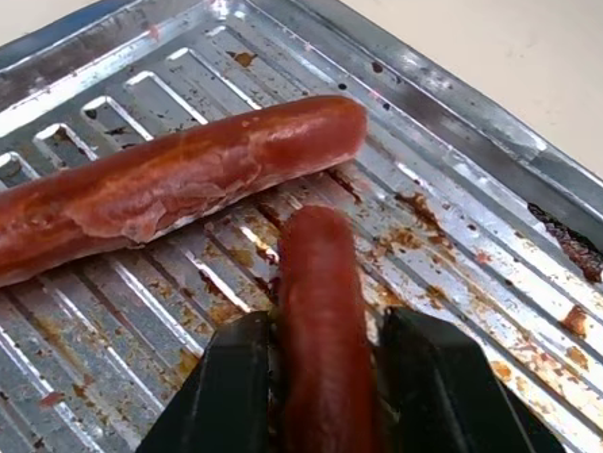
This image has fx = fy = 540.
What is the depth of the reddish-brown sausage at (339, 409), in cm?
8.6
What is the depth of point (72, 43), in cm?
13.6
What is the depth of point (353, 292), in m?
0.097
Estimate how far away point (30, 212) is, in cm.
10.0
